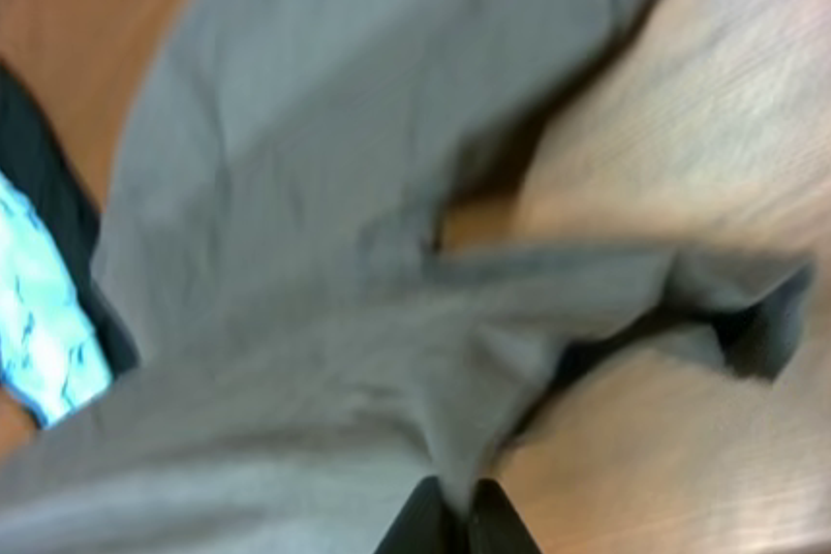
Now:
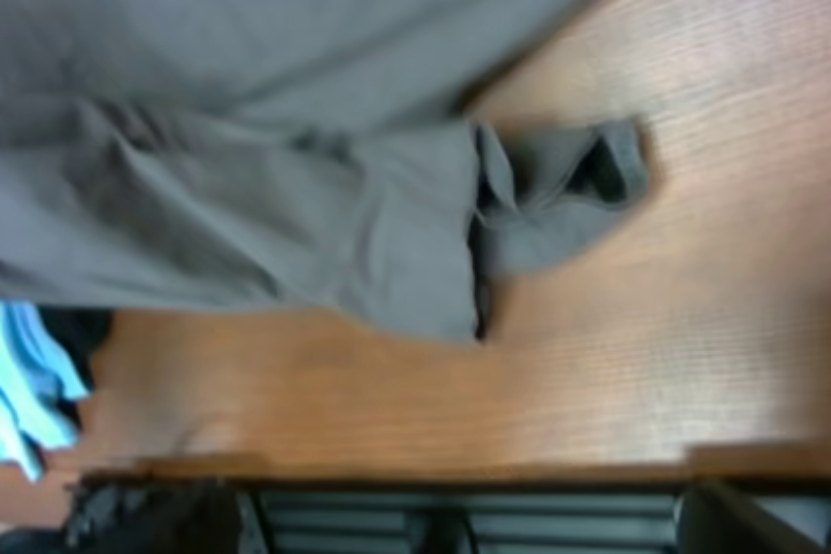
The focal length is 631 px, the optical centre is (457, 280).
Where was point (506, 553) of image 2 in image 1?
out of view
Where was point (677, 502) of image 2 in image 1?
out of view
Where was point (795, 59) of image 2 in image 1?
[746, 201]
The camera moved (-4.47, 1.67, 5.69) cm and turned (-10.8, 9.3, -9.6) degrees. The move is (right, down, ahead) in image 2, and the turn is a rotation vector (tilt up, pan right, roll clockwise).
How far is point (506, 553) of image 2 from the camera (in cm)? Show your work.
In image 1: out of view, so can't triangulate
Depth ≈ 39.7 cm
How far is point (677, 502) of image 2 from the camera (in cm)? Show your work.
In image 1: out of view, so can't triangulate
Depth ≈ 32.8 cm
